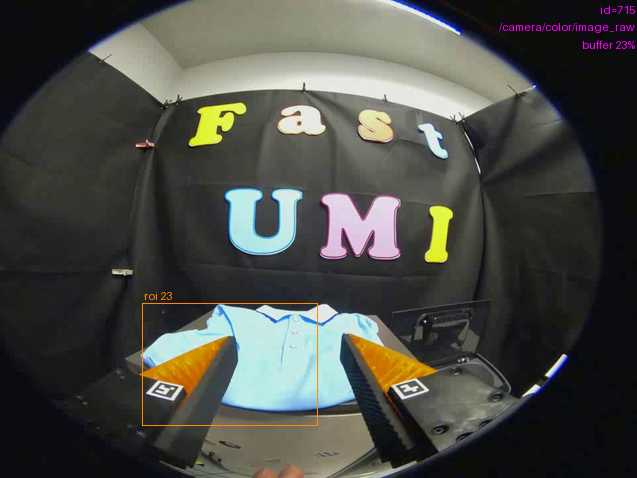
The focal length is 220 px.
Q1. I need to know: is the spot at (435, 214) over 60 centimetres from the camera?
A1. Yes.

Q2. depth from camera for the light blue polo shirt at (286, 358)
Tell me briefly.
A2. 22.8 centimetres.

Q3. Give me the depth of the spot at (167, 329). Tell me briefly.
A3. The depth is 77.7 centimetres.

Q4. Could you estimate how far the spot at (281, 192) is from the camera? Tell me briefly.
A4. Close to 91.0 centimetres.

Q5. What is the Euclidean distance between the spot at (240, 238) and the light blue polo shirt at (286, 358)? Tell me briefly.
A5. 73.2 centimetres or so.

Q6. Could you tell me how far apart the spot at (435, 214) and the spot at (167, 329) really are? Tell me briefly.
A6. Straight line: 148.5 centimetres.

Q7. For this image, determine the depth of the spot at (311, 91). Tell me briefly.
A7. Approximately 95.7 centimetres.

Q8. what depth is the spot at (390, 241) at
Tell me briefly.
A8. I'd say 96.5 centimetres.

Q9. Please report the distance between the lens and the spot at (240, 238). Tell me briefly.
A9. 87.5 centimetres.

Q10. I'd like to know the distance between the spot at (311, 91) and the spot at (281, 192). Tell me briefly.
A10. The distance is about 74.4 centimetres.

